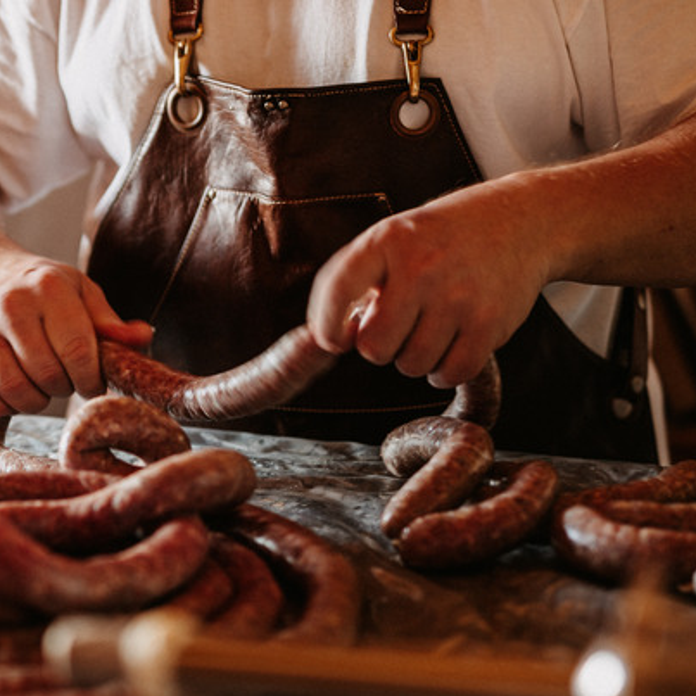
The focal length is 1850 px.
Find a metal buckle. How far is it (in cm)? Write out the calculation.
Location: (183, 83)
Opposite edges: (183, 35), (185, 130)
Size in pixels = sqrt((185 - 183)^2 + (130 - 35)^2) = 95 px
Physical size ≈ 7.6 cm
Distance from the camera = focal length * physical size / size in pixels = 1850 * 7.6 / 95 = 148.0 cm
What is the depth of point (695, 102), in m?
1.396
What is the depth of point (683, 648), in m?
0.808
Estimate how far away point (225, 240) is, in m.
1.467
